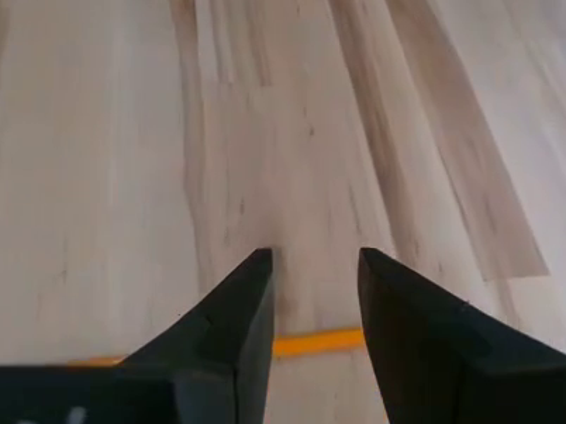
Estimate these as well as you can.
the orange pencil at column 311, row 343 offset from the fingertips along pointing direction (cm) = 5.5
Wrist camera up/down from the tool axis toward the orange pencil at column 311, row 343 = down
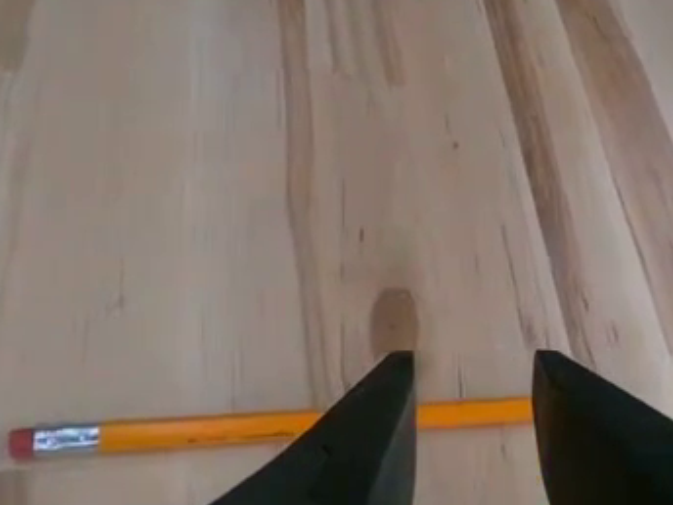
the pencil at column 206, row 429 offset from the fingertips along pointing direction (cm) = 4.5
Wrist camera up/down from the tool axis toward the pencil at column 206, row 429 = down
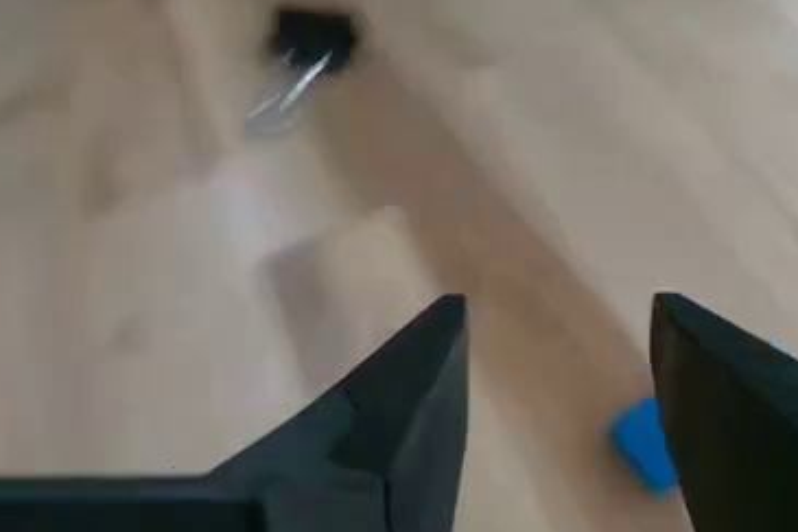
the blue eraser offset from the fingertips along pointing direction (cm) = 4.2
Wrist camera up/down from the tool axis toward the blue eraser = down
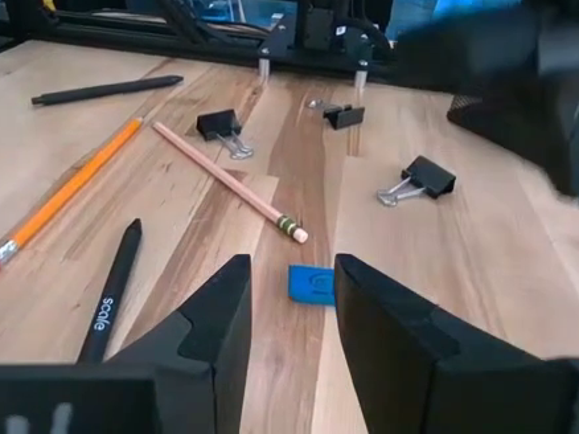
the blue eraser offset from the fingertips along pointing direction (cm) = 9.3
Wrist camera up/down from the tool axis toward the blue eraser = down
